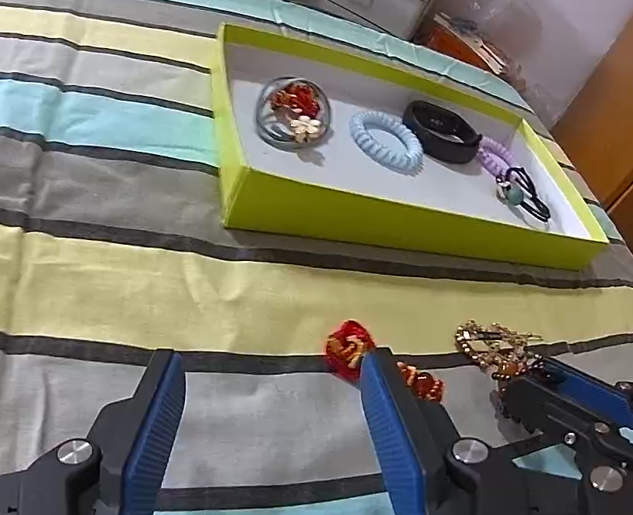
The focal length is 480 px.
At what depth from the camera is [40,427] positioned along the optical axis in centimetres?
12.3

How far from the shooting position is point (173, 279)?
7.08 inches

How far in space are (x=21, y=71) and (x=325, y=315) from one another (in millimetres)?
210

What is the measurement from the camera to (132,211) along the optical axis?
0.191m

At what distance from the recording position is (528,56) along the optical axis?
1.503 m

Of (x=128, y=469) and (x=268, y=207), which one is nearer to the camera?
(x=128, y=469)

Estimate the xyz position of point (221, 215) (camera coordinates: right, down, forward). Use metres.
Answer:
(-0.043, -0.019, 0.212)

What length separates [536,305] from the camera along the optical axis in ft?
0.906

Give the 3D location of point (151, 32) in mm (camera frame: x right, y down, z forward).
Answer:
(-115, -159, 294)

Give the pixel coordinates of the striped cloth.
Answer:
[11,253]

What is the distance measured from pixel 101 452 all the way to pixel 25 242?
0.382ft

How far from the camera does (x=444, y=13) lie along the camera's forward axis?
4.770ft

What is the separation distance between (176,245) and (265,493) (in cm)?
10.4

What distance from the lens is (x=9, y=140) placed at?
0.180 m

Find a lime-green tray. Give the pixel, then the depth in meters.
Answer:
(398, 230), 0.234 meters

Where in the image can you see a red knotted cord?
(352,350)

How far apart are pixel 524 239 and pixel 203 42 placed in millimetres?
255

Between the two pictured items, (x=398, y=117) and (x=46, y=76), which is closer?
(x=46, y=76)

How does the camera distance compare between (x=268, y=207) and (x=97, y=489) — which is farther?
(x=268, y=207)

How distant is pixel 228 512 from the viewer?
13.3cm
